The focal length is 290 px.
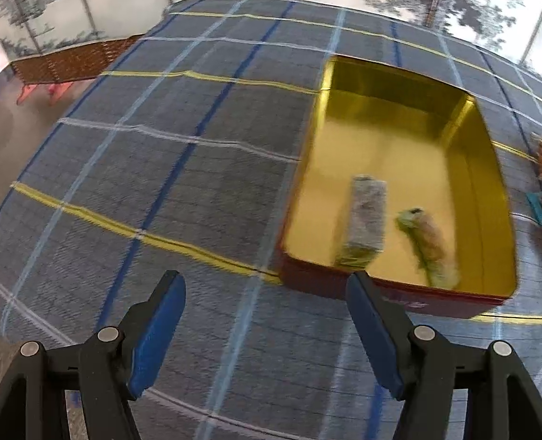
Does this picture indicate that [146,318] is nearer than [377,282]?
Yes

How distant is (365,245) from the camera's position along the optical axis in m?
0.178

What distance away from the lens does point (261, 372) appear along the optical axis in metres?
0.172

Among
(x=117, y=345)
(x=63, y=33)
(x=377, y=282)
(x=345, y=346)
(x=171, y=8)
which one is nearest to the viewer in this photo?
(x=117, y=345)

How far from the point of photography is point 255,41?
1.228 feet

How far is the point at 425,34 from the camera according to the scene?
0.422 meters

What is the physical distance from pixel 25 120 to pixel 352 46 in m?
1.957

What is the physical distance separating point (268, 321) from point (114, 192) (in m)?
0.178

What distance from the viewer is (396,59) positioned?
0.360 meters

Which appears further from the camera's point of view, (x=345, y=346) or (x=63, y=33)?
(x=63, y=33)

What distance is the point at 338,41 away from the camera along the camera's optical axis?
0.379 meters

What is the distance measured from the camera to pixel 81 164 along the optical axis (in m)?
0.259

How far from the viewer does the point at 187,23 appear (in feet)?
1.377

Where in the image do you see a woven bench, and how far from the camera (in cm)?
(73,62), 118.1 cm

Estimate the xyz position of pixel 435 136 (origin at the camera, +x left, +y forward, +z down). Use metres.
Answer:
(-0.183, 0.277, -0.089)

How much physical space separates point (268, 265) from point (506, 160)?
1.009ft

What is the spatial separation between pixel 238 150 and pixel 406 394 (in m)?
0.239

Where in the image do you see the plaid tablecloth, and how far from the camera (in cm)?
[172,143], 26.9 cm

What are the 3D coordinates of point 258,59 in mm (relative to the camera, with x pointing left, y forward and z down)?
(16, 345, -211)
